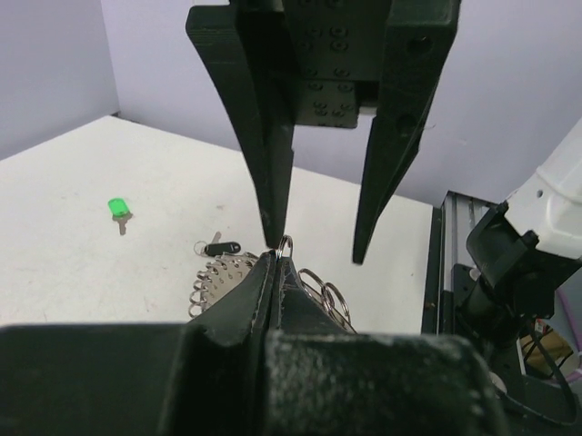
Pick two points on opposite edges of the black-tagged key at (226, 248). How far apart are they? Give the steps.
Physical size ~ 4.8 cm
Endpoints: (203, 251), (240, 247)
Size in the image = sqrt((240 - 203)**2 + (251 - 247)**2) = 37 px
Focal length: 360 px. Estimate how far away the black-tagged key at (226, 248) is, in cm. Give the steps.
Depth = focal length * physical size / size in the image = 360 * 4.8 / 37 = 46.7 cm
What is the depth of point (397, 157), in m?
0.15
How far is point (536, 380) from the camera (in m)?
0.37
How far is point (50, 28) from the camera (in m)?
0.61
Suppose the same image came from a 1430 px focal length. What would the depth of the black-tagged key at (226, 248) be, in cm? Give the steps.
Depth = focal length * physical size / size in the image = 1430 * 4.8 / 37 = 185.5 cm
